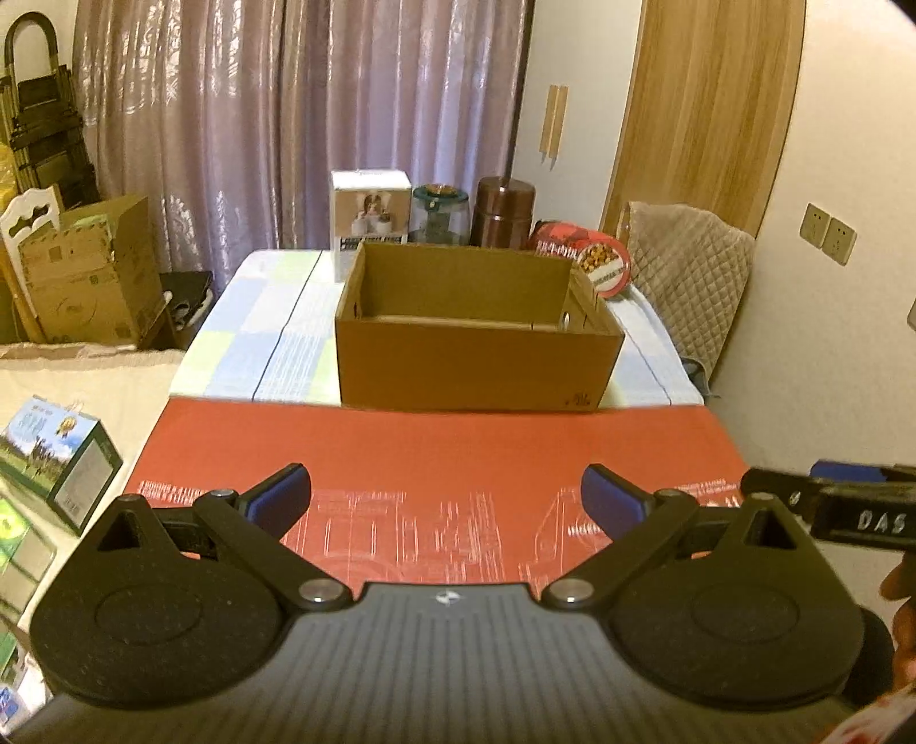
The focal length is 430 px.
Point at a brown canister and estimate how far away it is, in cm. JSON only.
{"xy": [504, 208], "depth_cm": 72.1}
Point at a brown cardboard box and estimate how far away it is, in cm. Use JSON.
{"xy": [437, 329], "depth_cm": 44.6}
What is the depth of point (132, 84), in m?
1.053
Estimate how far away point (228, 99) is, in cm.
121.2
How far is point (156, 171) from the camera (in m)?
1.314
